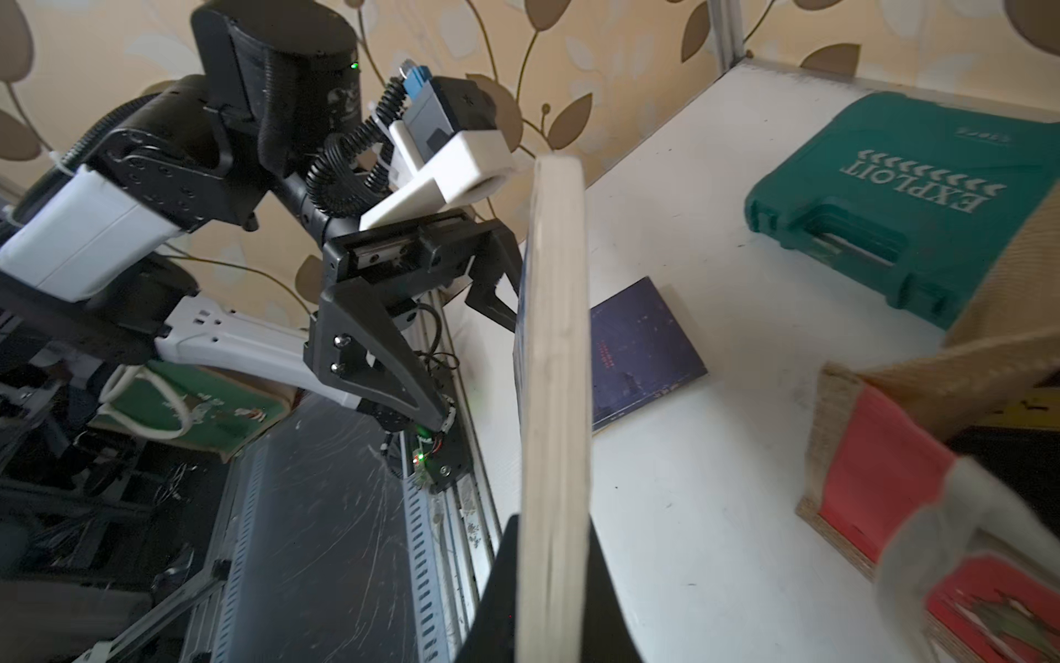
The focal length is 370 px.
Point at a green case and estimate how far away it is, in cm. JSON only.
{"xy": [907, 194], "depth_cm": 34.7}
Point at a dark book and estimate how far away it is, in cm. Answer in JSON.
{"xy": [646, 360], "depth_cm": 42.3}
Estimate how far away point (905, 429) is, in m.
0.135
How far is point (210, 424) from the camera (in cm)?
70.2
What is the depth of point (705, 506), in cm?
34.8
